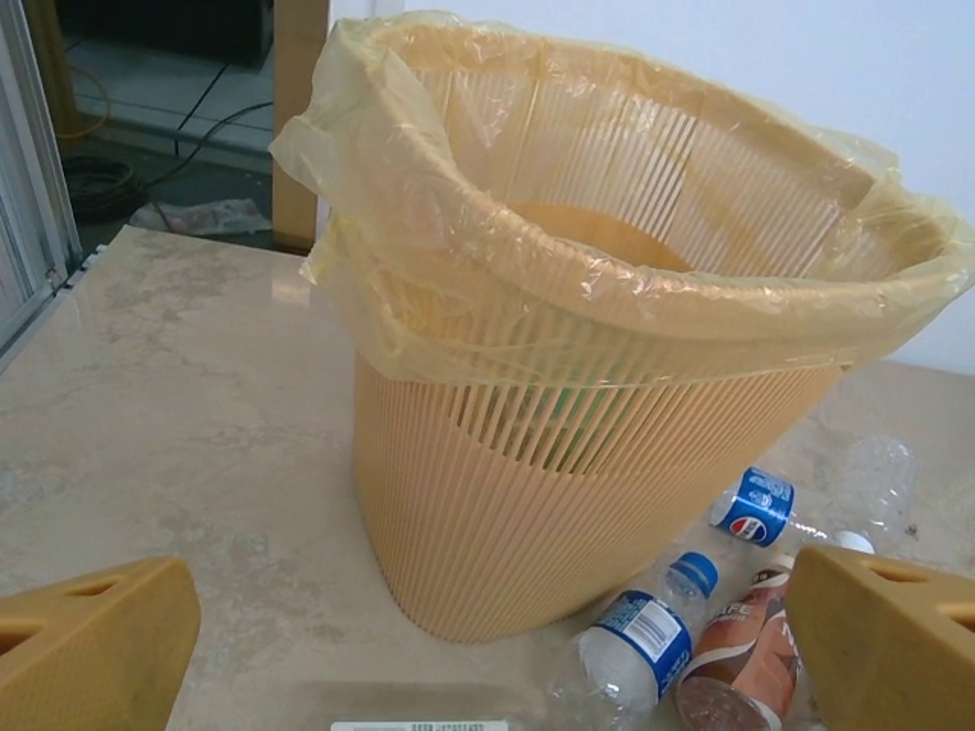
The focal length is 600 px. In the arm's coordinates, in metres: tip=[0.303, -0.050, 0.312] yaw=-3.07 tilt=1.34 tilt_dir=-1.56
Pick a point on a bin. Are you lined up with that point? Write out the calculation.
Bin: at (610, 383)
Where the gripper would land, going straight down: below the picture
Offset right in the picture: about 0.050 m
Offset up in the picture: about 0.099 m
Picture right, in the arm's axes = (cos(yaw), sin(yaw)) = (cos(-3.07), sin(-3.07)) = (-0.997, -0.072)
Picture up, in the arm's axes = (-sin(yaw), cos(yaw)) = (0.072, -0.997)
Move = offset right * picture right + offset up * picture up = 0.050 * (-0.997, -0.072) + 0.099 * (0.072, -0.997) = (-0.043, -0.102) m
Goal = tip + move = (0.303, -0.050) + (-0.043, -0.102) = (0.260, -0.152) m
Distance to move = sqrt((-0.043)^2 + (-0.102)^2) = 0.111 m
Lined up (within 0.02 m)? 0.111 >= 0.02, so no
